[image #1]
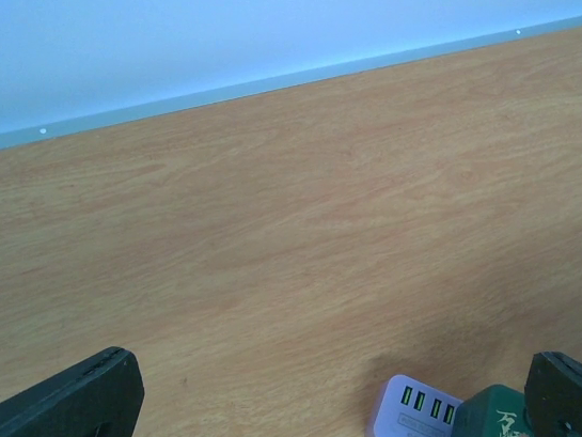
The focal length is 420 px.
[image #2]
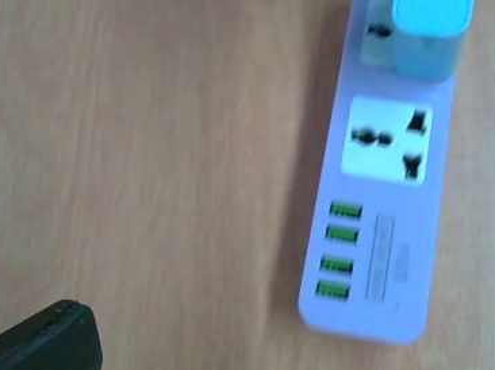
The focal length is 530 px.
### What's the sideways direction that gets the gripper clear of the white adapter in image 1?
left

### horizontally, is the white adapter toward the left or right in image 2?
right

